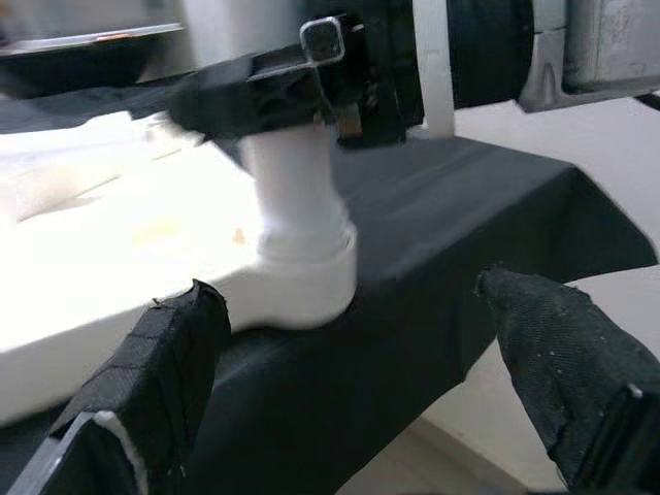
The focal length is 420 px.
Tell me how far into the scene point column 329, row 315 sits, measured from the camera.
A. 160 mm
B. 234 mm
B.
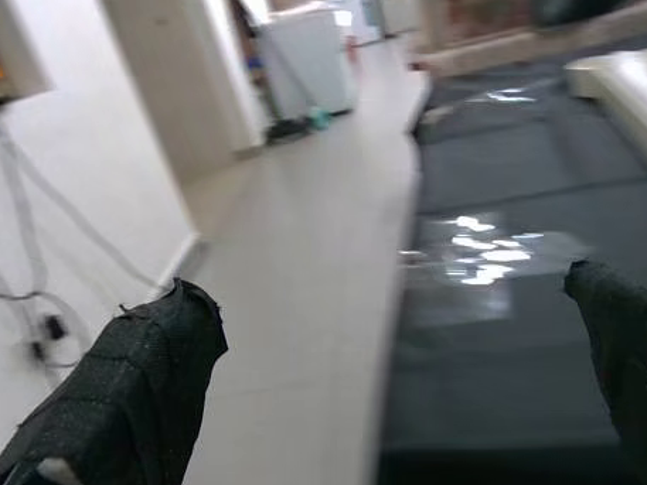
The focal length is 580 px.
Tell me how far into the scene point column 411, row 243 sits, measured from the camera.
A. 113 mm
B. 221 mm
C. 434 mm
C.
